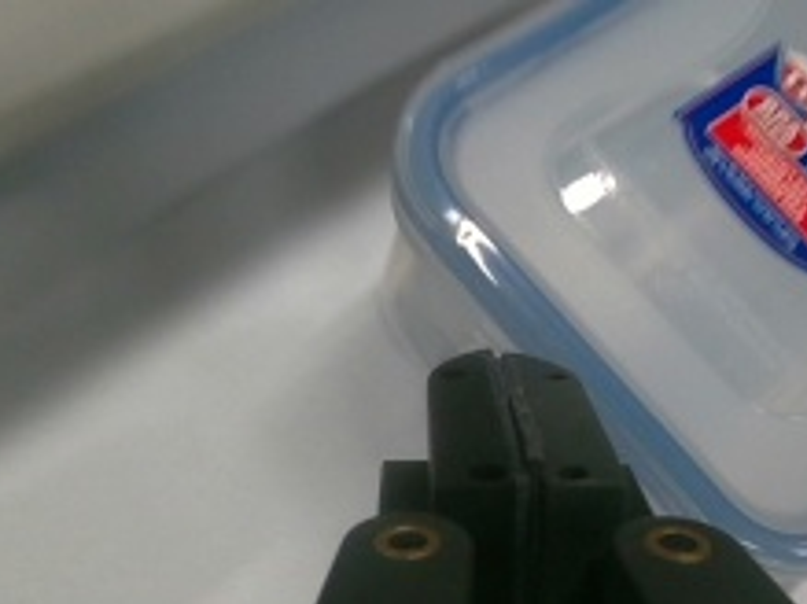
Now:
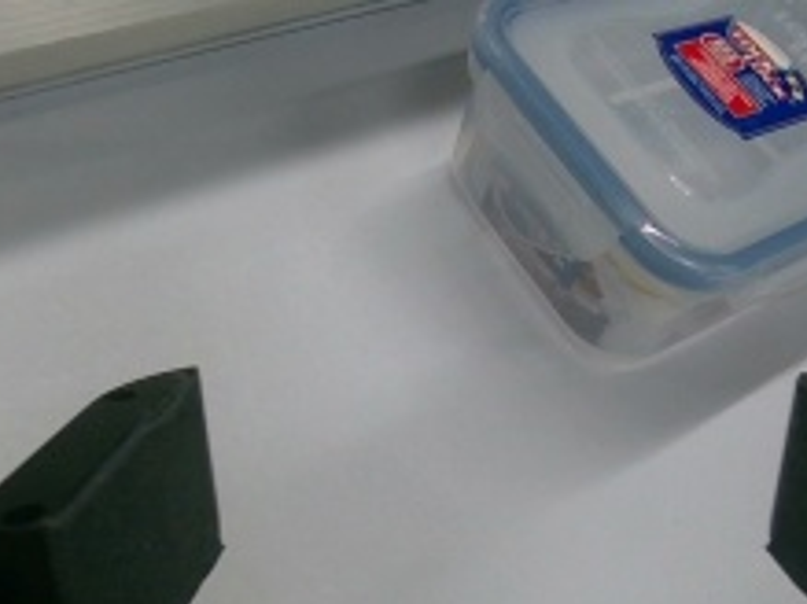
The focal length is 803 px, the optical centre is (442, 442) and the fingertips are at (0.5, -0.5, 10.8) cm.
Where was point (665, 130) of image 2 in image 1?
[729, 316]
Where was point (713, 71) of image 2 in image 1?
[770, 165]
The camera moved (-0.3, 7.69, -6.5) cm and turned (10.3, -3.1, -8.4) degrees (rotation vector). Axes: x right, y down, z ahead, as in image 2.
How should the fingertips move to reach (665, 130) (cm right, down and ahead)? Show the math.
Match in image 1: (729, 316)
Lens distortion: small
With the camera's turn undone = (729, 316) rotated by (-10.3, 3.1, 8.4) degrees = (782, 507)
Shift in y = 507 - 130 = 377 px
Pixels from centre = 507 - 442 = 65 px
Depth = (focal length × move down - pixels from centre × move ahead) / shift = (803 × 7.69 - 65 × (-6.5)) / 377 = (6175.07 - (-422.5)) / 377 = 6597.57 / 377 = 17.5 cm
Right of the camera = (x - centre x) × depth / focal length = (665 - 442) × 17.5 / 803 = 4.9 cm
Down from the camera = (y - centre y) × depth / focal length = (130 - 442) × 17.5 / 803 = -6.8 cm
Offset = (right, down, depth) - fingertips = (4.9, -6.8, 17.5) - (0.5, -0.5, 10.8) = (4.4, -6.3, 6.7) cm
Would closing now pinch that exact spot? no
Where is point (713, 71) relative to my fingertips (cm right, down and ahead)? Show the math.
Match in image 1: (770, 165)
Lens distortion: small
With the camera's turn undone = (770, 165) rotated by (-10.3, 3.1, 8.4) degrees = (834, 366)
Shift in y = 366 - 71 = 295 px
Pixels from centre = 366 - 442 = -76 px
Depth = (focal length × move down - pixels from centre × move ahead) / shift = (803 × 7.69 - (-76) × (-6.5)) / 295 = (6175.07 - 494) / 295 = 5681.07 / 295 = 19.3 cm
Right of the camera = (x - centre x) × depth / focal length = (713 - 442) × 19.3 / 803 = 6.5 cm
Down from the camera = (y - centre y) × depth / focal length = (71 - 442) × 19.3 / 803 = -8.9 cm
Offset = (right, down, depth) - fingertips = (6.5, -8.9, 19.3) - (0.5, -0.5, 10.8) = (6.0, -8.4, 8.5) cm
Would closing now pinch that exact spot? no
